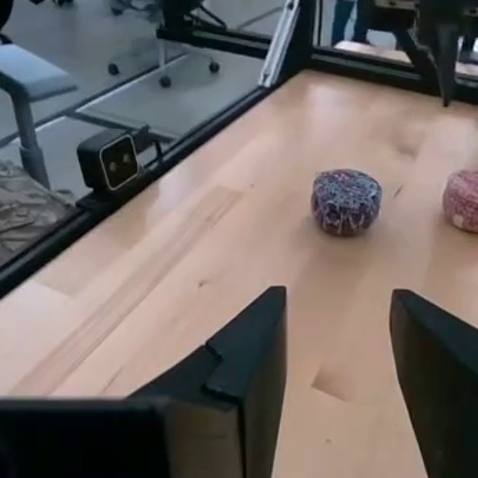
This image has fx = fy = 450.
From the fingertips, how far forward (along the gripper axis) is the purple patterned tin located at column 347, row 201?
I'd say 27.0 centimeters.
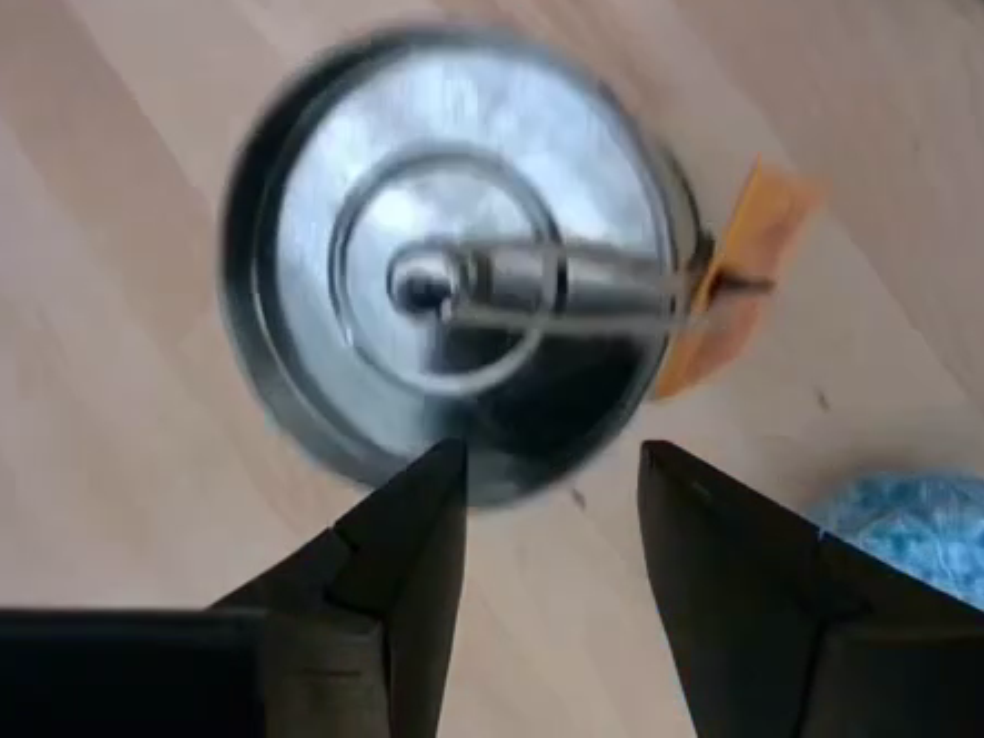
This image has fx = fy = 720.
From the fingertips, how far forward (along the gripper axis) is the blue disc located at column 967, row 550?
I'd say 2.1 centimeters.
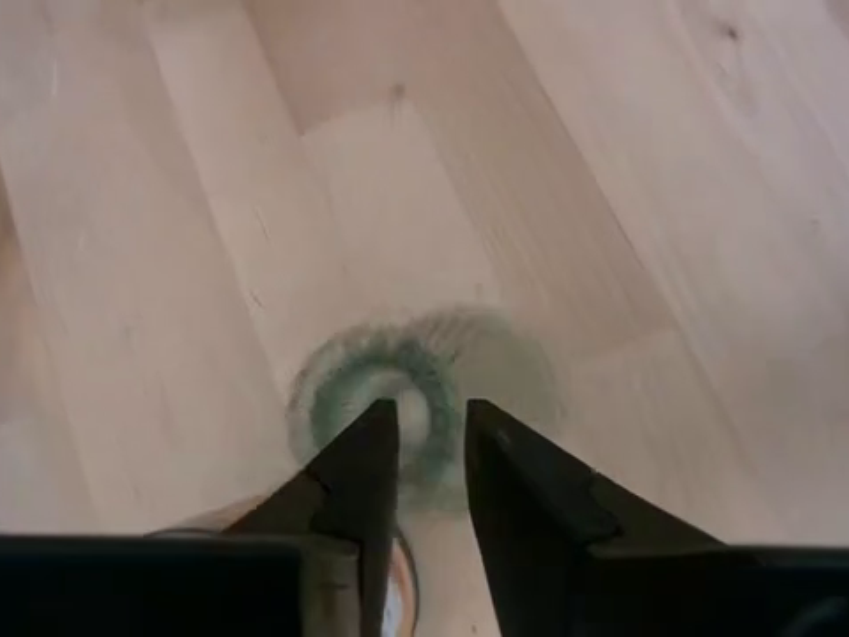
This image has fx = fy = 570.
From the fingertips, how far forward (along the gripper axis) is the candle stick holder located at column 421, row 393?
I'd say 9.5 centimeters.
